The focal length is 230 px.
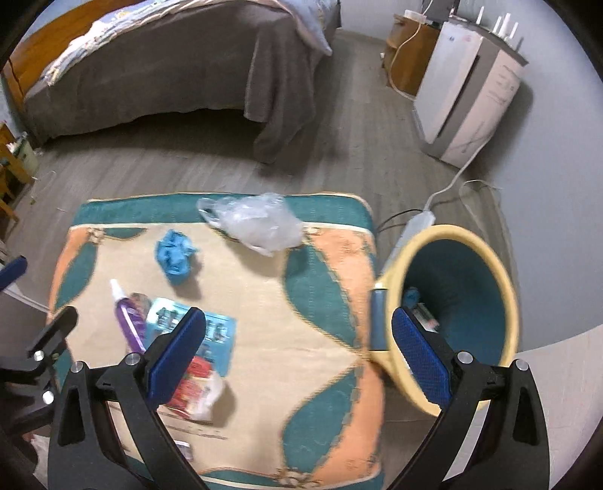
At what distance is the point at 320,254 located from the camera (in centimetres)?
27.8

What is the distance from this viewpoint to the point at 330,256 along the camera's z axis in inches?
10.94

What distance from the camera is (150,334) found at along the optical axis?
0.637ft

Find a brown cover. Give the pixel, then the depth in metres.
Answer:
(170,68), 0.452 metres

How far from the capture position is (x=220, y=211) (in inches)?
9.96

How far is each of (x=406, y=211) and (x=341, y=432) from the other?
598 mm

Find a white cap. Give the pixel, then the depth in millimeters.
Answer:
(117, 290), 224 millimeters

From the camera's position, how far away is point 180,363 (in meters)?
0.077

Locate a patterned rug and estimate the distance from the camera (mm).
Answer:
(320, 377), 214 mm

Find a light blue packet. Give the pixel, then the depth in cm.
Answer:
[215,336], 22.6 cm

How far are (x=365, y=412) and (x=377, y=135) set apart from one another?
0.888 meters

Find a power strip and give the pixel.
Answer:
[417, 222]

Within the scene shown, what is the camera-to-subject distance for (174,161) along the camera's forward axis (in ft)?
2.157

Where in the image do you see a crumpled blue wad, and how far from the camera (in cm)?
[175, 256], 23.0 cm

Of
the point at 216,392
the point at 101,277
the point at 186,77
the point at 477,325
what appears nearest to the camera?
the point at 216,392

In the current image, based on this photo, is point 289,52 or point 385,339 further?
point 289,52

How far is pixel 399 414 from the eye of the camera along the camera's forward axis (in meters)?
0.378

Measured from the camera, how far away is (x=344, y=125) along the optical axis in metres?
0.800

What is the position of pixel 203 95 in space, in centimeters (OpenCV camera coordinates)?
(-27.6, -43.8, 52.7)

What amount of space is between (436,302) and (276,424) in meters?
0.376

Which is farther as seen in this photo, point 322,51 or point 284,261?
point 322,51

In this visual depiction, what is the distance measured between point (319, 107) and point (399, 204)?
55.4 cm

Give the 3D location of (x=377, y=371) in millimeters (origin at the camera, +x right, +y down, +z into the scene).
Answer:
(86, 137, 217)
